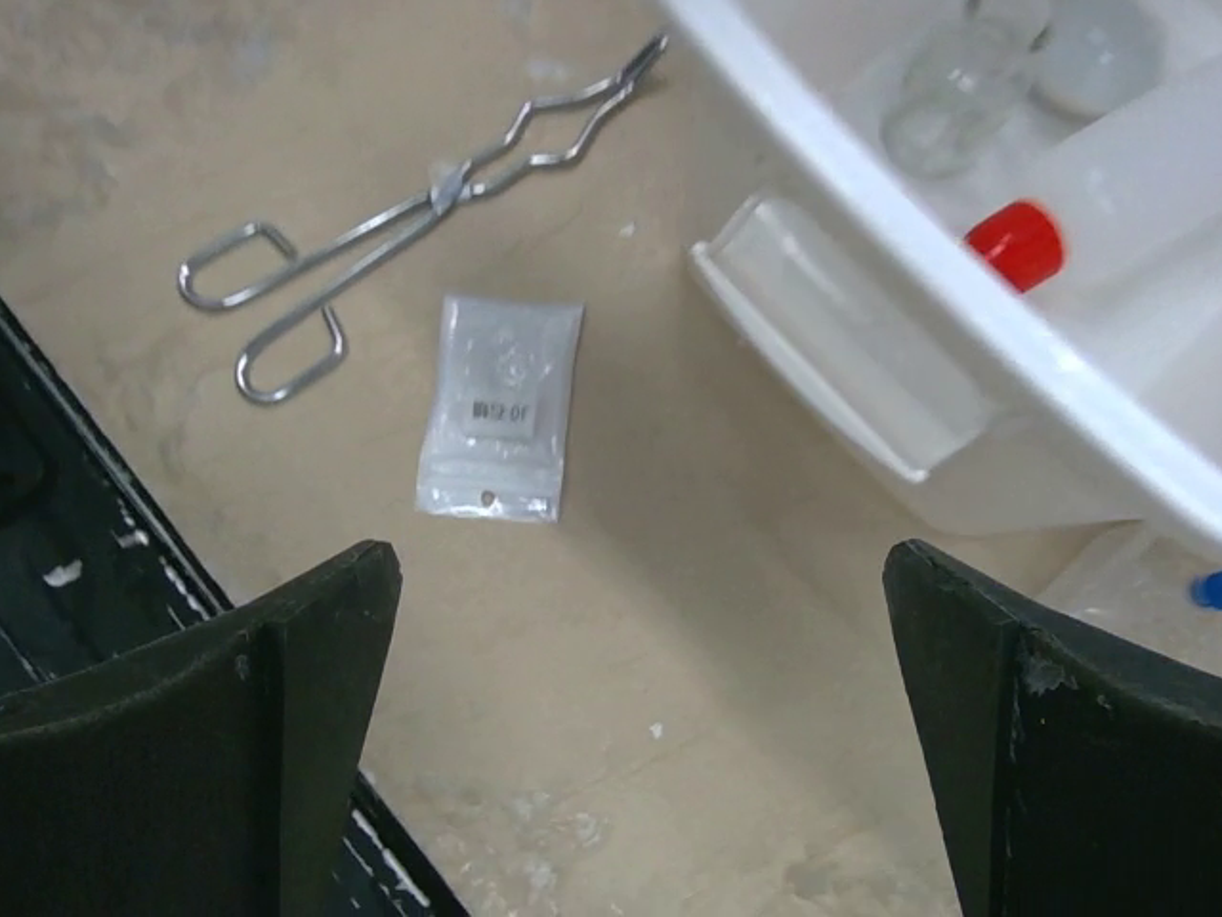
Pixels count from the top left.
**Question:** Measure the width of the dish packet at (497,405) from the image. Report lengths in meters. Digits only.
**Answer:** 0.057

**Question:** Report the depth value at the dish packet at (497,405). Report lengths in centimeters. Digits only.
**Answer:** 34.2

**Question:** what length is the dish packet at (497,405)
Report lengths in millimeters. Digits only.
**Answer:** 92

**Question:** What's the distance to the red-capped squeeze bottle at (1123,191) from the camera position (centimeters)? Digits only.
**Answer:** 31.9

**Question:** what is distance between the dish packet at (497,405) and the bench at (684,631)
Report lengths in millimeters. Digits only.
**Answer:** 120

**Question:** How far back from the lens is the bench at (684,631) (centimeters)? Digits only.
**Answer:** 33.1

